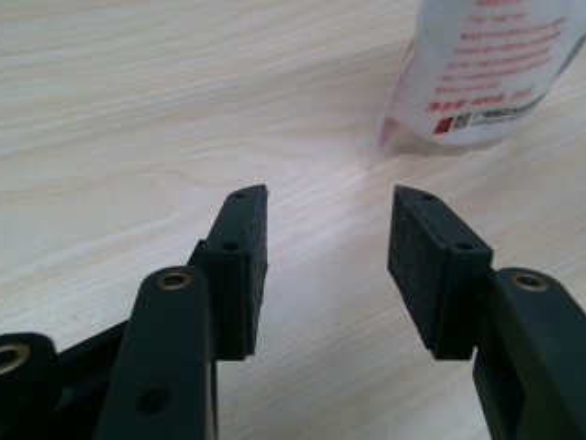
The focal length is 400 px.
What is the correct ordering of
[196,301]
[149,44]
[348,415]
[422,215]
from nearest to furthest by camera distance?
[196,301] → [422,215] → [348,415] → [149,44]

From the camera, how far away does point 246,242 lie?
0.275 ft

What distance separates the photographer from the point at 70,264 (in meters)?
0.15

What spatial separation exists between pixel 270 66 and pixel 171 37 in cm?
6.4

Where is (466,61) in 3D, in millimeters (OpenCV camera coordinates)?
(64, -59, 145)

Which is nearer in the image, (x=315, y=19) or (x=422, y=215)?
(x=422, y=215)

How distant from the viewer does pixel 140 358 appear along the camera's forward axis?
5.7cm

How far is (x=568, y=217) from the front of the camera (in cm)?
18.2

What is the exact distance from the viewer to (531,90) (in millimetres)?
174

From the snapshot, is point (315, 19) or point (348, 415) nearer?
point (348, 415)

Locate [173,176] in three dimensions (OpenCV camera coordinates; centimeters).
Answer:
(-5.3, -1.9, 17.7)

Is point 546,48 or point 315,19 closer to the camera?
point 546,48

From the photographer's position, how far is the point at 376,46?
0.25 m

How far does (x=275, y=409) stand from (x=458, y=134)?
14.3cm

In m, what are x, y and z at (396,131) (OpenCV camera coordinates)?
(0.047, -0.040, 0.177)

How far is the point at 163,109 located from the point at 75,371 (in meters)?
0.16

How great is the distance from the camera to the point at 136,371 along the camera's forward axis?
2.14 inches

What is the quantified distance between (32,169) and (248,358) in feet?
0.41

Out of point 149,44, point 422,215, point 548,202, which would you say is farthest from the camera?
point 149,44

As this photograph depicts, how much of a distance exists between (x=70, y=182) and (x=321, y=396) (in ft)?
0.44

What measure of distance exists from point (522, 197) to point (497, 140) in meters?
0.04

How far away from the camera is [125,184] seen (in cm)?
17.2

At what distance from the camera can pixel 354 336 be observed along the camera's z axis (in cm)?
14.2
